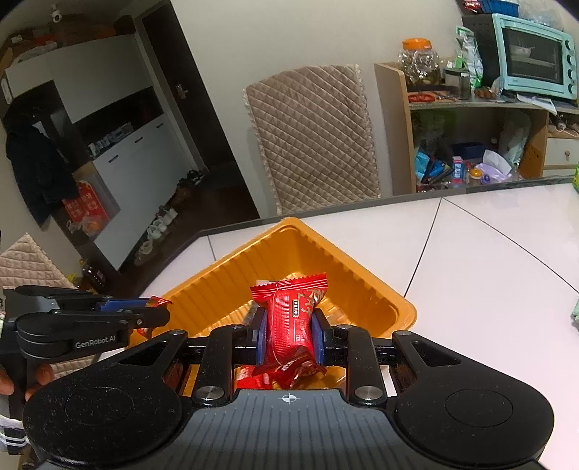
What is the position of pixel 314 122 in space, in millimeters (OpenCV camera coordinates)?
(92, -458, 893)

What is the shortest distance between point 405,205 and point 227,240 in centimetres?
31.5

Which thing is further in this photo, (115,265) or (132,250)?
(132,250)

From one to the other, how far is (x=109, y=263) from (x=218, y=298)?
76.93 inches

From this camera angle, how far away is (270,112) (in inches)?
35.03

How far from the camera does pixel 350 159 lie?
95.3 centimetres

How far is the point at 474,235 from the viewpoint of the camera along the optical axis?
31.6 cm

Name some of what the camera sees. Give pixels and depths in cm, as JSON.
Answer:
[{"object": "red pillow-shaped snack pack", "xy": [291, 325], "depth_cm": 12.7}]

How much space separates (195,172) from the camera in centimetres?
283.8

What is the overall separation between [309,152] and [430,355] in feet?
3.202

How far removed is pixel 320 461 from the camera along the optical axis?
0.122ft

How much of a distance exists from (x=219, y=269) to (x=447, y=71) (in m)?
0.873

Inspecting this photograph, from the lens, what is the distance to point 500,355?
194mm

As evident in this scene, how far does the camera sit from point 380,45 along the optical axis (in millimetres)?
813

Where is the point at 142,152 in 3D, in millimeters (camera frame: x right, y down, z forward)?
(-1368, -912, 2141)

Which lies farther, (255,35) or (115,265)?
(115,265)

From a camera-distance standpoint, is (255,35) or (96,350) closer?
(96,350)

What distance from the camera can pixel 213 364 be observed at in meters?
0.069
